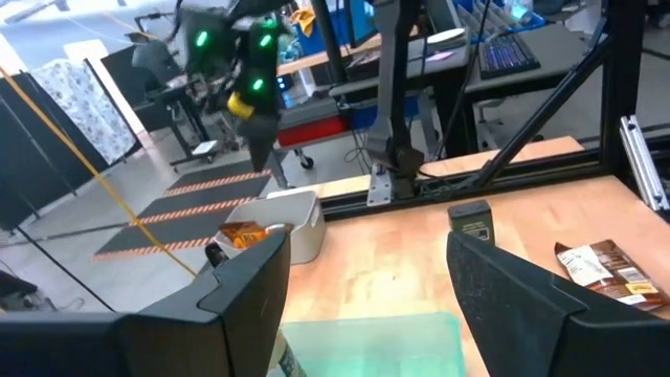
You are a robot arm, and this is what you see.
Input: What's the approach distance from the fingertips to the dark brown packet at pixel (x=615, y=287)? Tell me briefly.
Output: Looks like 23.9 centimeters.
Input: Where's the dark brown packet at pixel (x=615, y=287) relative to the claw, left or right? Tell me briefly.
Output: Right!
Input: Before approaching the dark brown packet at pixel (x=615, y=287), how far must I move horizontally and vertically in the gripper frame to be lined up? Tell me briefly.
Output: Move 31.6 centimeters right and 18.6 centimeters down.
